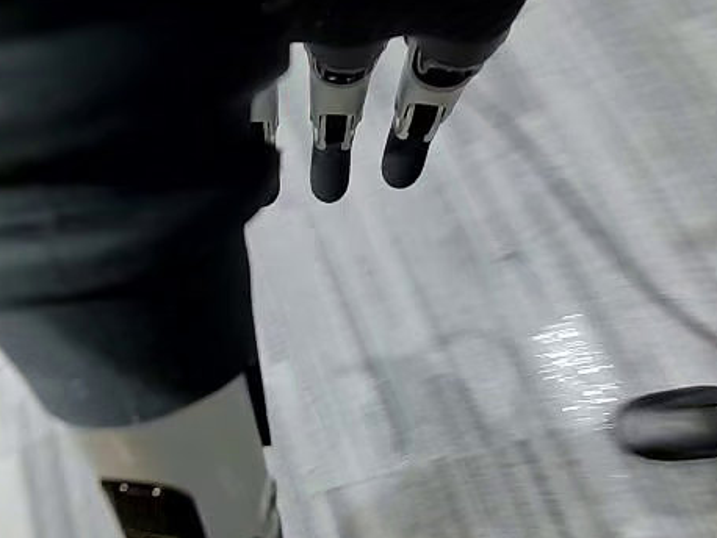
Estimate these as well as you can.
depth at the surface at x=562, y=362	23 in.
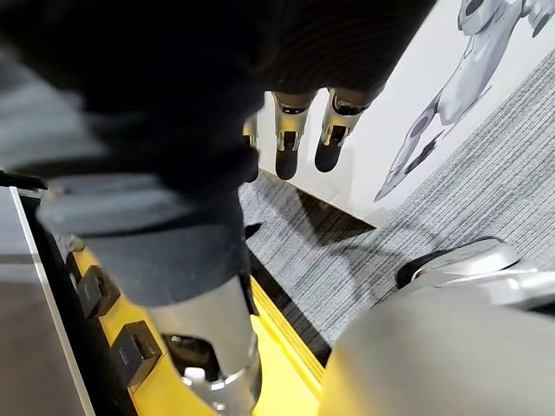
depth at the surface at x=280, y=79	3 in.
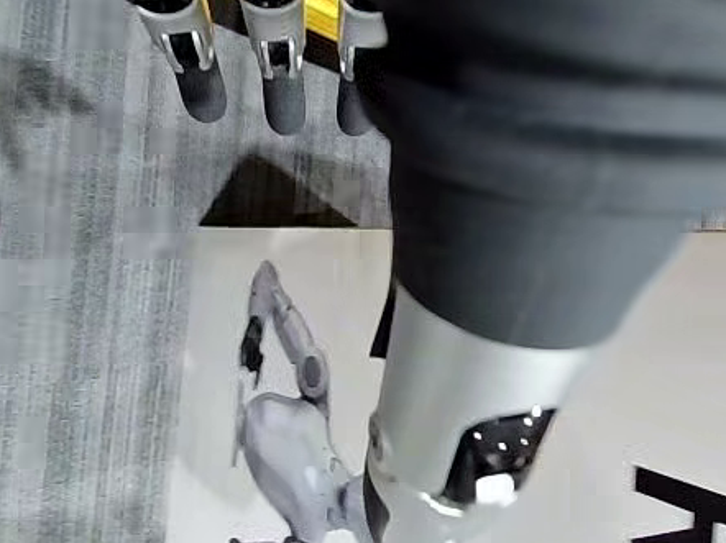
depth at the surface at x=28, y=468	22 in.
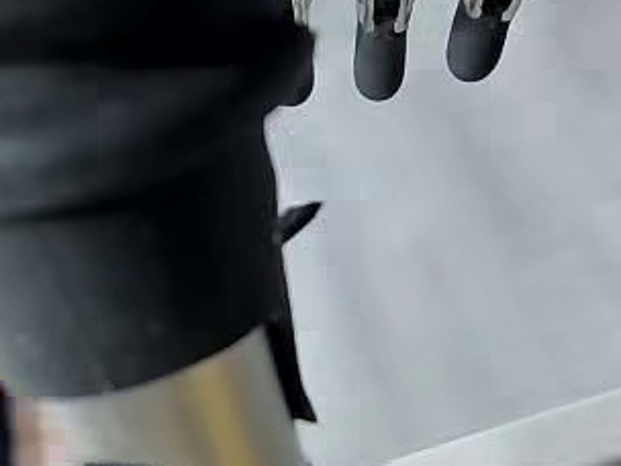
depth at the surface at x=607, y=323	25 in.
